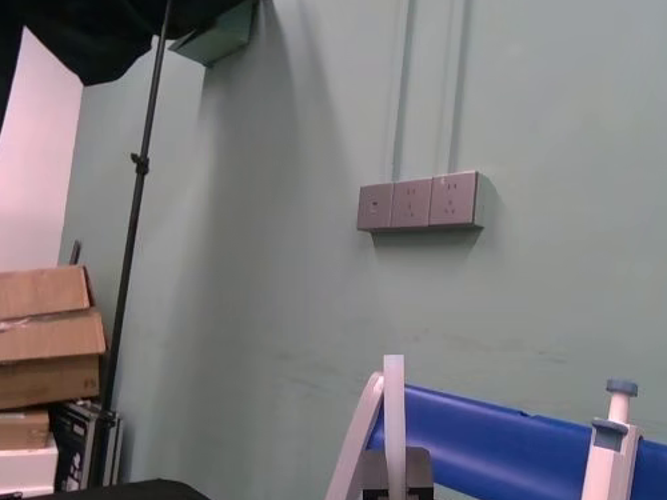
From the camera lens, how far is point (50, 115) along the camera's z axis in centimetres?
261.1

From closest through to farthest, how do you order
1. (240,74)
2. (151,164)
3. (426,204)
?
(426,204), (240,74), (151,164)

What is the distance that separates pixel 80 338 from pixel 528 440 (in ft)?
5.754

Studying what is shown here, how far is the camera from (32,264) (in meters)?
2.551

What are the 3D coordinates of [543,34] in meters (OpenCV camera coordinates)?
(0.334, -0.343, 0.829)

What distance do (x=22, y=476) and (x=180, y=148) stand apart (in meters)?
1.102

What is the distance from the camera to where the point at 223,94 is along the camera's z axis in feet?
5.187

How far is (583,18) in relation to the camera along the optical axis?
0.784m

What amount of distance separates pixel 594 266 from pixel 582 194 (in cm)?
10.8

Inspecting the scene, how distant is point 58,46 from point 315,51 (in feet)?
1.888

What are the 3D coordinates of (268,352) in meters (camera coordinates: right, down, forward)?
(-0.151, 0.243, 1.235)

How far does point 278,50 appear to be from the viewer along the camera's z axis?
1397 millimetres

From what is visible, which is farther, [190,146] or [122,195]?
[122,195]

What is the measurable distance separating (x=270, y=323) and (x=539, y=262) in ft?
2.224

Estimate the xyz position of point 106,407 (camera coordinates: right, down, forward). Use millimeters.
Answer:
(-539, 375, 1254)

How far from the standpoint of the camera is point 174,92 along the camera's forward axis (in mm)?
1845

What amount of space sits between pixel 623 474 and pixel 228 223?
1267mm

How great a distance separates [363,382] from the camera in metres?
0.997

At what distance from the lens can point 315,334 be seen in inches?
44.19

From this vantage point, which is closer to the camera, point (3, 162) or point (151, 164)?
point (151, 164)

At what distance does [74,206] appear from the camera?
8.338ft

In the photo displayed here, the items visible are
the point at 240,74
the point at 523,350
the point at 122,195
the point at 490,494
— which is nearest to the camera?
the point at 490,494

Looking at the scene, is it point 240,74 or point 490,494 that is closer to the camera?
point 490,494
